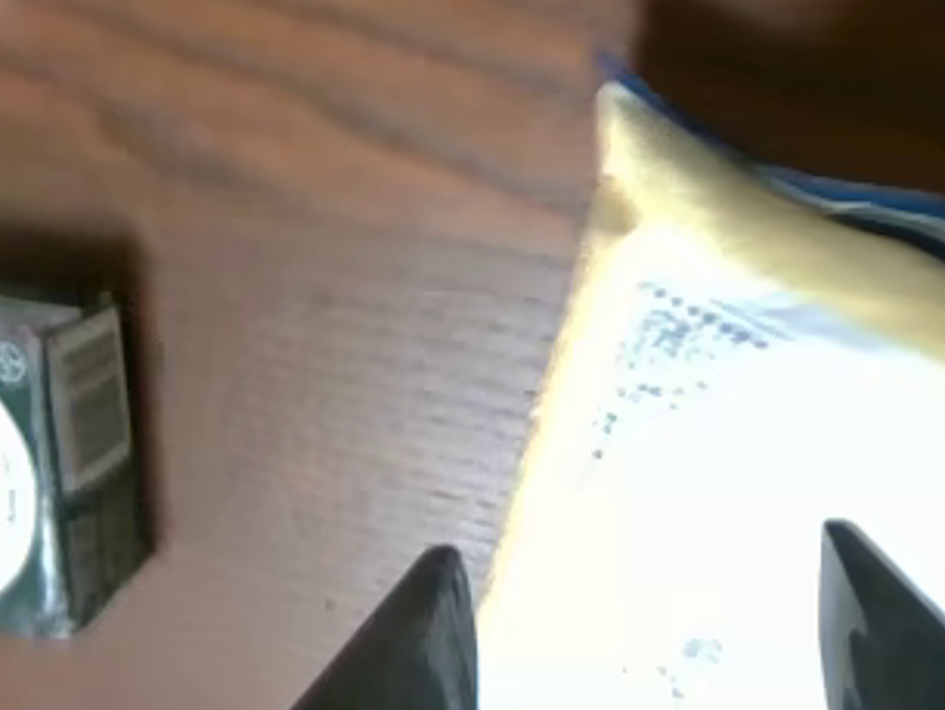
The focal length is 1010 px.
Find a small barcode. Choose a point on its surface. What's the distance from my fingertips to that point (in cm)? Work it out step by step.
Where the fingertips would meet: at (611, 619), depth ≈ 9.5 cm
Small barcode: at (88, 367), depth ≈ 18.5 cm
Ahead = object depth - fingertip depth = 18.5 - 9.5 = 9.0 cm
Right of the fingertips ≈ -9.7 cm
Down from the fingertips ≈ -1.3 cm
Straight-line distance = √(ahead² + right² + down²) = √(9.0² + (-9.7)² + (-1.3)²) = 13.3 cm
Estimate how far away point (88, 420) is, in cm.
18.6
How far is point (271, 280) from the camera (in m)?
0.19
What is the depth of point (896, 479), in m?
0.11
